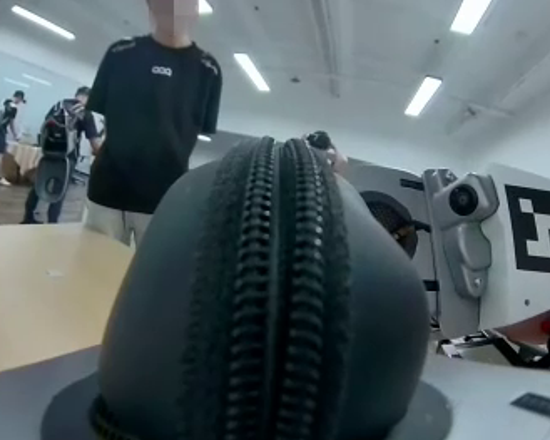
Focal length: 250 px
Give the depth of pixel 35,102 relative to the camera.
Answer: Looks like 320.5 centimetres.
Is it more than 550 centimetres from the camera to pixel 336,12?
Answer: no
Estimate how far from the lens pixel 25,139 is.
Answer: 321.2 centimetres, roughly.
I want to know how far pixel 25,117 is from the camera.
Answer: About 309.5 centimetres.
